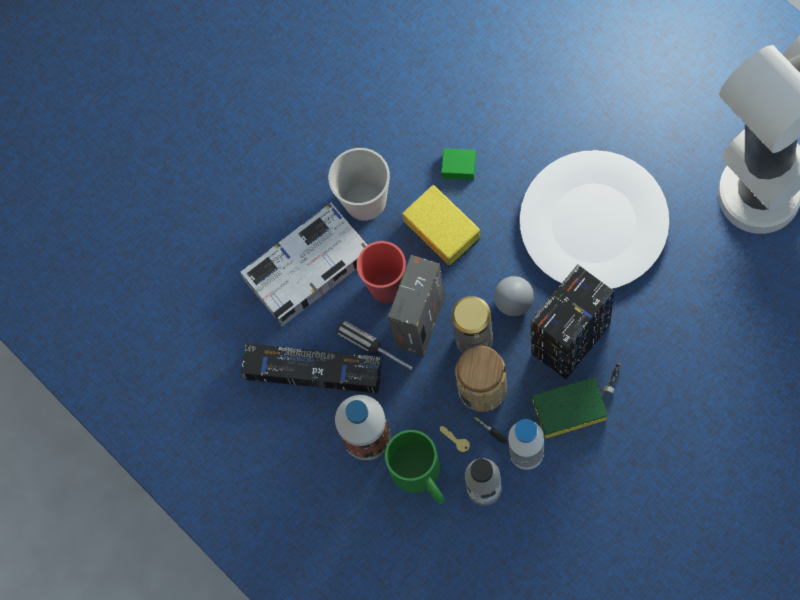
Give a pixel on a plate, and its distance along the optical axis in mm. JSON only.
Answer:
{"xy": [594, 217], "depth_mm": 2695}

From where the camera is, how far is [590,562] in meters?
2.551

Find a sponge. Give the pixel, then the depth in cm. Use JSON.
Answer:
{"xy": [569, 407], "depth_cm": 259.1}

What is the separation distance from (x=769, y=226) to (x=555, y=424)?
42.0 cm

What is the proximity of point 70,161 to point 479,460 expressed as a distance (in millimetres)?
796

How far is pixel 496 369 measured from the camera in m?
2.523

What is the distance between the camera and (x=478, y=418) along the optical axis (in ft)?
8.578

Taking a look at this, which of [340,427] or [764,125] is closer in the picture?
[764,125]

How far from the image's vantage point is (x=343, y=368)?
262.0 cm

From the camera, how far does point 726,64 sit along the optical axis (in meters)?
2.755

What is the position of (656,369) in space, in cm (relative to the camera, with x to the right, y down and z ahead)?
(36.3, 9.8, 262.5)

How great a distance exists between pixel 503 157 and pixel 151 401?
0.625m

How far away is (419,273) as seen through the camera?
253.1 centimetres

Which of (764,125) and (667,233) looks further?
(667,233)

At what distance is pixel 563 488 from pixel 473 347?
0.240 meters

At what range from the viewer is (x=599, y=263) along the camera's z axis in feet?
8.770

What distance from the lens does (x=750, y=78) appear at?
2.265 m

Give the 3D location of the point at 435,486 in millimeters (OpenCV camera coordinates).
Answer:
(48, 253, 2524)

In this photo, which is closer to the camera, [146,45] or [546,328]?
[546,328]
